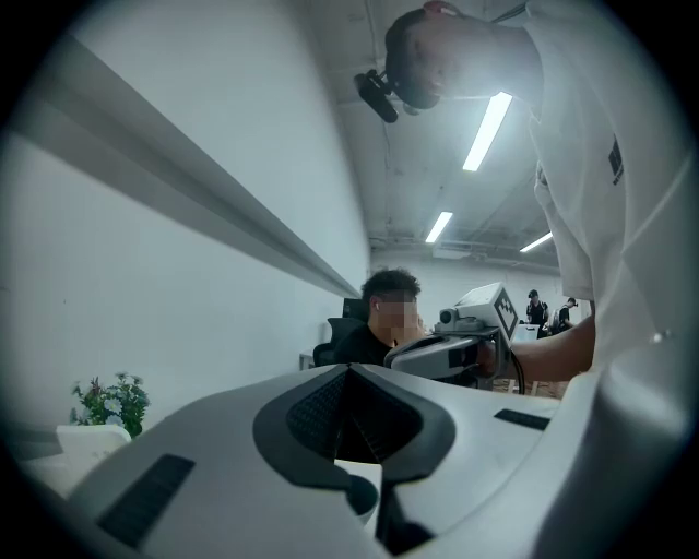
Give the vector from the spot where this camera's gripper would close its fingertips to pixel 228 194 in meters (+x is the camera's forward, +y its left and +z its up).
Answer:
(0.358, 0.437, 0.349)

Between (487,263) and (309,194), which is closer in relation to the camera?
(309,194)

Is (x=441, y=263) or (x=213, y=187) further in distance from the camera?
(x=441, y=263)

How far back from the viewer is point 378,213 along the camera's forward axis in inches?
127.78

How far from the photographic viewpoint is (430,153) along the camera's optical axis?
1.839 meters

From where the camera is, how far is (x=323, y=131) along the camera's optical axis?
1.015m

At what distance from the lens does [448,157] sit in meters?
1.842

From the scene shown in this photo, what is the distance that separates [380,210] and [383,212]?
96mm

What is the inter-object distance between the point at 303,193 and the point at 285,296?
0.617 meters

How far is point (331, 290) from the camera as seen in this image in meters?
1.908

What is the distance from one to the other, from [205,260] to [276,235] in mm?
390

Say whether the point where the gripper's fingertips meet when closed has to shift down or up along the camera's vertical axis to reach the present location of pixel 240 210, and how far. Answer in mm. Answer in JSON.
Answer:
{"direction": "up", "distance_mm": 330}

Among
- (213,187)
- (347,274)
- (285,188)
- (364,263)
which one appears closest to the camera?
(213,187)

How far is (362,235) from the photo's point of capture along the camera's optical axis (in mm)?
3012

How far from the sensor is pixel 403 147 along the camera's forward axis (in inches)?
72.26

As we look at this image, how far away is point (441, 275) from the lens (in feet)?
13.623

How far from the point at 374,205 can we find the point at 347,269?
1744 mm

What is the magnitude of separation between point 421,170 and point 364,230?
1.593 metres

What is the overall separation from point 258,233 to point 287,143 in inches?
18.14

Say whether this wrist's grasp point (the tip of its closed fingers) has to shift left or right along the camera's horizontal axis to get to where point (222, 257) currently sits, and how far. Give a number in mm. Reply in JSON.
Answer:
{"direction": "left", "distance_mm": 497}

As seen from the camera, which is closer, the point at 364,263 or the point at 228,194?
the point at 228,194

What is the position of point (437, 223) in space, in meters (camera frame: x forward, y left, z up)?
(2.838, -1.652, 1.053)

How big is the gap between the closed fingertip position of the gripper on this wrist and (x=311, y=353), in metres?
1.302

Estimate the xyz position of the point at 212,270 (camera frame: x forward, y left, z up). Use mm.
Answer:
(493, 498, 30)

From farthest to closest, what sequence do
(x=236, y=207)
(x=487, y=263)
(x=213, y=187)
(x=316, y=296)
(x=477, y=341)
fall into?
(x=487, y=263) → (x=316, y=296) → (x=236, y=207) → (x=213, y=187) → (x=477, y=341)

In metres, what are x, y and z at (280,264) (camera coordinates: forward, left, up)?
(0.917, 0.410, 0.080)

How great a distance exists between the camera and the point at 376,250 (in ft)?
15.335
